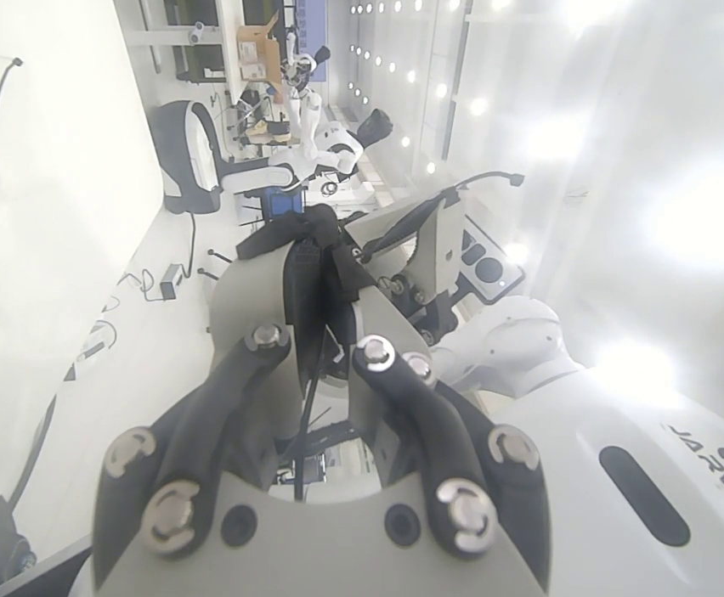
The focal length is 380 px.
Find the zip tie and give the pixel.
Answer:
(313, 395)

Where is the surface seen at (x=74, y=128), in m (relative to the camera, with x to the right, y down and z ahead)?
(-0.308, -0.182, 0.360)

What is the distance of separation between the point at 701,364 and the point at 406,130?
4.966 metres

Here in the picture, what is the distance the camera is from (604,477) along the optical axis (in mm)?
340

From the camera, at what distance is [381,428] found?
0.091 meters

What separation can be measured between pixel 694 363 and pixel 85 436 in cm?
445.0

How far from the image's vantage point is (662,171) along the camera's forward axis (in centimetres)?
348.3

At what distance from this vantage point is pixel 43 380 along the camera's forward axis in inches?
12.45

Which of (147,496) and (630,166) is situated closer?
(147,496)

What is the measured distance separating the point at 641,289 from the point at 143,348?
426.2cm

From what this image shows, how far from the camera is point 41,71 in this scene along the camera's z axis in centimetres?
31.0

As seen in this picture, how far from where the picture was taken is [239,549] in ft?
0.203

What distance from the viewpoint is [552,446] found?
1.207 ft

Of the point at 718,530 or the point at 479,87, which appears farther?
the point at 479,87

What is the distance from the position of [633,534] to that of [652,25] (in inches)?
180.63

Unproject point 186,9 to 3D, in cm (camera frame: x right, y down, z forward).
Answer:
(-125.6, -206.7, 237.4)

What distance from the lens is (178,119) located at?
196.6 cm

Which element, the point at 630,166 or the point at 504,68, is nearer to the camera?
the point at 630,166
